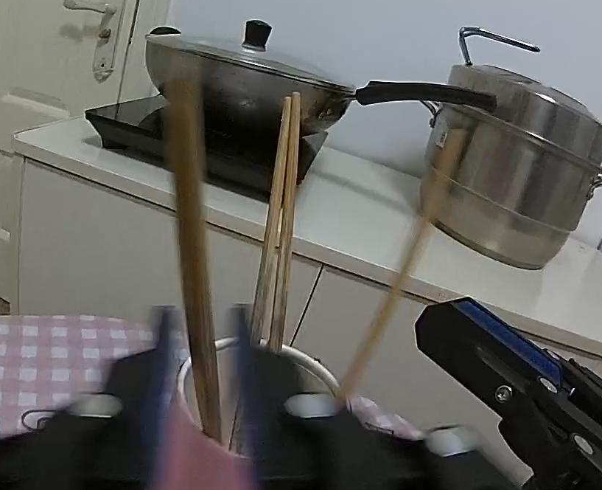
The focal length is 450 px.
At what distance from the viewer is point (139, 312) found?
1.714 ft

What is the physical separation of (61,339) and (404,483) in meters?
0.314

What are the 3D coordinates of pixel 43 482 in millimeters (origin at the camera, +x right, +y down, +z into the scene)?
(-37, 38, 55)

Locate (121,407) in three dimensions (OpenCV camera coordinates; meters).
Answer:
(-0.032, 0.031, 0.078)

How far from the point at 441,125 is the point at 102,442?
2.073 ft

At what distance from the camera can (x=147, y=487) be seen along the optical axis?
6.6 cm

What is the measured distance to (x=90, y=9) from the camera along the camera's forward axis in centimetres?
81.4

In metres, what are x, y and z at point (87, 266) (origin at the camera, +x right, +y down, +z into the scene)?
(-0.257, 0.029, 0.512)

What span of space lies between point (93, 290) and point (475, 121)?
538 millimetres

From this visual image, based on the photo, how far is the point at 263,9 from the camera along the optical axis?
2.711ft

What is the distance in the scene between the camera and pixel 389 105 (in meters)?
0.874

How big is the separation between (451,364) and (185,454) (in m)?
0.109

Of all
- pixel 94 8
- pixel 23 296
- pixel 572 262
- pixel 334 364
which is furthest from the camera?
pixel 94 8

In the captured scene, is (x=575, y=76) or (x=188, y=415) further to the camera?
(x=575, y=76)

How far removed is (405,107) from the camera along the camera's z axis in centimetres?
87.1

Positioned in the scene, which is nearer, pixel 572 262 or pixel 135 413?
pixel 135 413

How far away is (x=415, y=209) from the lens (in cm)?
68.4

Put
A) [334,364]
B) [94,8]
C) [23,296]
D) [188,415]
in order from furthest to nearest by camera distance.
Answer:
[94,8], [23,296], [334,364], [188,415]

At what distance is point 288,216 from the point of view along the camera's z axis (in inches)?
8.99

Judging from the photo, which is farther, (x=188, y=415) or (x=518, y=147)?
(x=518, y=147)

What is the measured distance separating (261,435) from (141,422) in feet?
0.073

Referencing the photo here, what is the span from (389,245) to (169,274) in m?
0.251

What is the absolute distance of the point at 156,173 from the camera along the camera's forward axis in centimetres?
50.1
